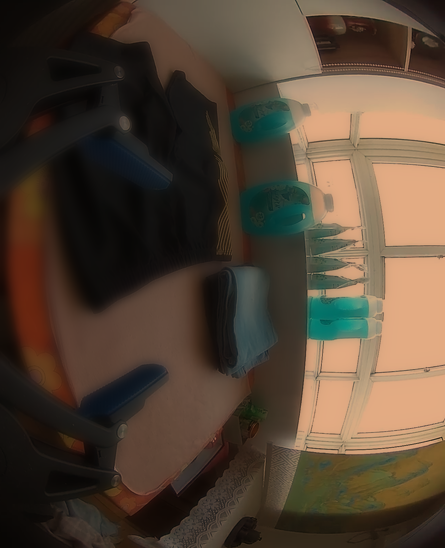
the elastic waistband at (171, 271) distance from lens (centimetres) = 32.6
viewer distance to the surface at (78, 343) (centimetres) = 19.4
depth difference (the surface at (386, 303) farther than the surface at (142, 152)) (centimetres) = 104.8
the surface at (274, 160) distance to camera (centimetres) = 63.0
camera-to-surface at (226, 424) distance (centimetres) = 62.2
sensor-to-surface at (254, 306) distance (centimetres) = 54.6
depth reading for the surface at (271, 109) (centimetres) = 53.5
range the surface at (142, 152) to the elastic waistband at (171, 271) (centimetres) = 25.6
